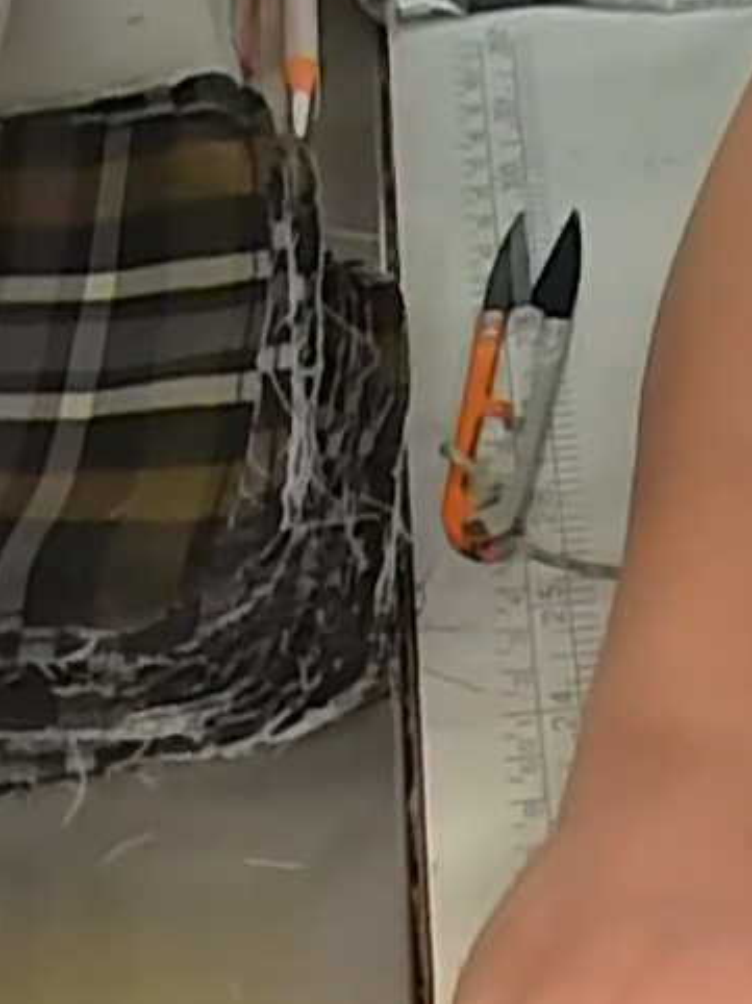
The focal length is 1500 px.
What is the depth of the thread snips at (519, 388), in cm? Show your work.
Edge pixels: (574, 210), (493, 563)
Real span ≈ 8.6 cm
Span in the image = √((574 − 493)² + (563 − 210)²) = 362 px
Distance = focal length × real span / span in the image = 1500 × 8.6 / 362 = 35.6 cm
